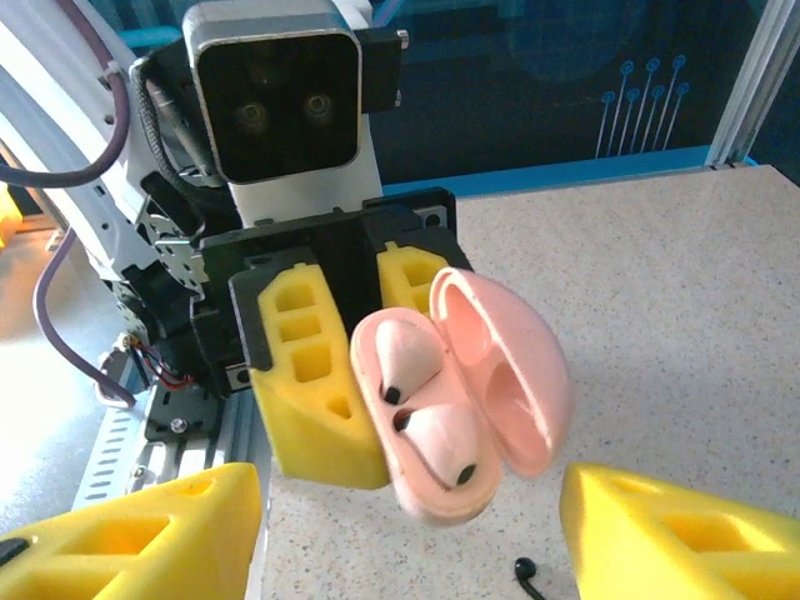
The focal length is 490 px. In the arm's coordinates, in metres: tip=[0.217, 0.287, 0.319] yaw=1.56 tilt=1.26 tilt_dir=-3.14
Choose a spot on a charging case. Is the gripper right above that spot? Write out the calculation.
Charging case: at (504, 368)
Going straight down, the gripper lands at: (409, 493)
Offset right in the image ~ 0.020 m
Offset up in the image ~ 0.019 m
Image right, in the arm's axes = (cos(yaw), sin(yaw)) = (cos(1.56), sin(1.56)) = (0.011, 1.000)
Image up, in the arm's axes = (-sin(yaw), cos(yaw)) = (-1.000, 0.011)
Move = offset right * image right + offset up * image up = 0.020 * (0.011, 1.000) + 0.019 * (-1.000, 0.011) = (-0.019, 0.020) m
Goal = tip + move = (0.217, 0.287) + (-0.019, 0.020) = (0.198, 0.307) m
Length of the move = sqrt((-0.019)**2 + 0.020**2) = 0.028 m
Lined up (within 0.02 m)? 0.028 >= 0.02, so no
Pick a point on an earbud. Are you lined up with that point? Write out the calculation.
Earbud: at (409, 350)
Going straight down, the gripper lands at: (409, 493)
Offset right in the image ~ 0.001 m
Offset up in the image ~ 0.026 m
Image right, in the arm's axes = (cos(yaw), sin(yaw)) = (cos(1.56), sin(1.56)) = (0.011, 1.000)
Image up, in the arm's axes = (-sin(yaw), cos(yaw)) = (-1.000, 0.011)
Move = offset right * image right + offset up * image up = 0.001 * (0.011, 1.000) + 0.026 * (-1.000, 0.011) = (-0.026, 0.001) m
Goal = tip + move = (0.217, 0.287) + (-0.026, 0.001) = (0.191, 0.288) m
Length of the move = sqrt((-0.026)**2 + 0.001**2) = 0.026 m
Lined up (within 0.02 m)? 0.026 >= 0.02, so no
